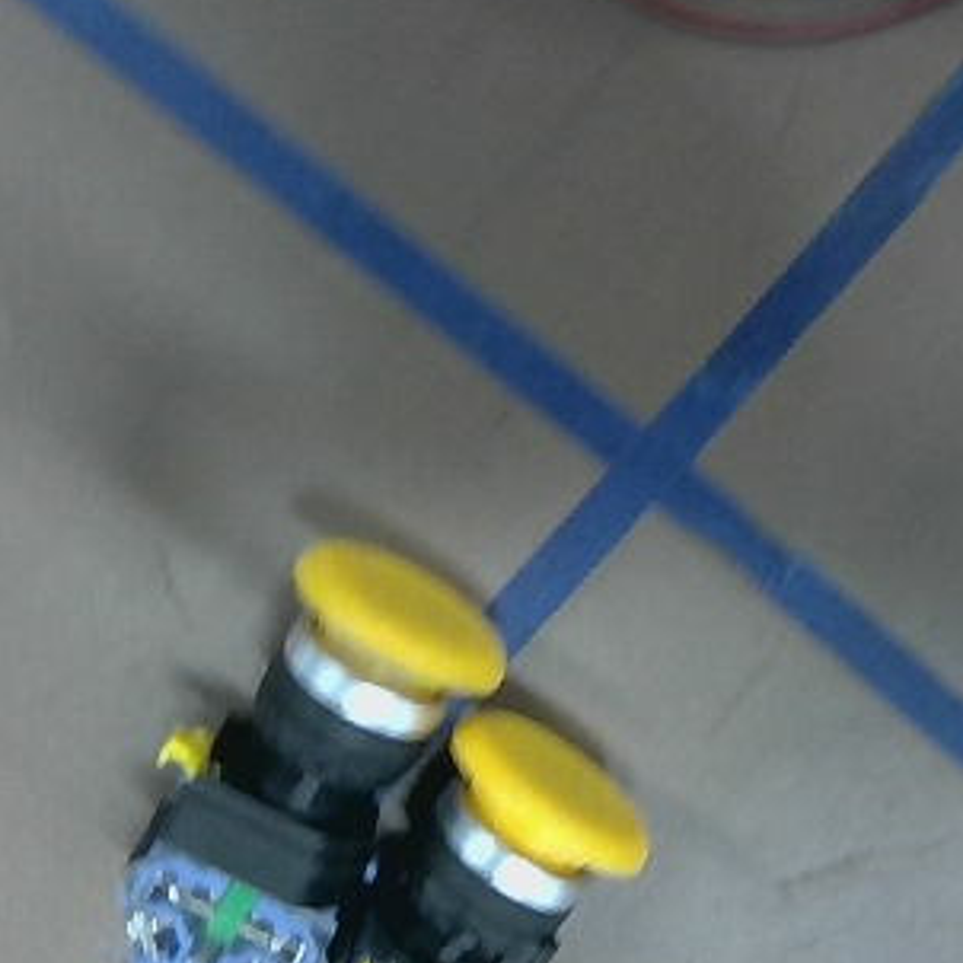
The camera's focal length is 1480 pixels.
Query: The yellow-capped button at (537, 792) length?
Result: About 37 millimetres
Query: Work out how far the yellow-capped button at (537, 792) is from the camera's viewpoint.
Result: About 237 millimetres
